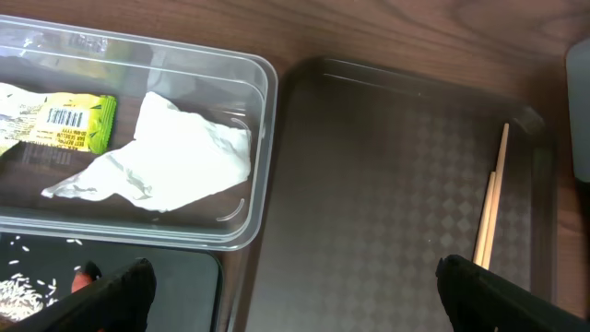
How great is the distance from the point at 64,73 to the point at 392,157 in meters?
0.324

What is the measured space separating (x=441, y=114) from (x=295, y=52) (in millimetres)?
170

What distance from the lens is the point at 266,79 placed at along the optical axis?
20.2 centimetres

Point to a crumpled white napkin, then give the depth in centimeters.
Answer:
(175,157), 26.7 centimeters

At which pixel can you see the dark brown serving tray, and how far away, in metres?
(387, 185), 0.302 metres

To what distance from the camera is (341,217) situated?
0.952 ft

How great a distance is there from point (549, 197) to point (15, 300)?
0.505 m

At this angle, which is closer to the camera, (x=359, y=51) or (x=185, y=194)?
(x=185, y=194)

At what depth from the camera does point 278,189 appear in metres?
0.287

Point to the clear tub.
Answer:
(263, 137)

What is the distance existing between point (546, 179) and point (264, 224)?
0.298 meters

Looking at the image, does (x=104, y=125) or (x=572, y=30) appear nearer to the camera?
(x=104, y=125)

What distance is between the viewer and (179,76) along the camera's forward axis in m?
0.236

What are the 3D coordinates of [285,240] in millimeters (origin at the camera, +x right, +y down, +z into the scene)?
(-11, 68, 279)

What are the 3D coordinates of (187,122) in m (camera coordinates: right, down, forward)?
(-0.099, -0.040, 0.270)

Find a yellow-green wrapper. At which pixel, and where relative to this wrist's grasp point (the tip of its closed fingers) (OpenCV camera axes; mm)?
[69, 124], offset (-195, -70, 160)

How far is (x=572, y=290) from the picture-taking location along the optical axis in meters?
0.306

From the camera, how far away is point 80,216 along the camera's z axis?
0.861 feet

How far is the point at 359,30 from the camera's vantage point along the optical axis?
1.090 feet

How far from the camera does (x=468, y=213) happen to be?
1.005 ft
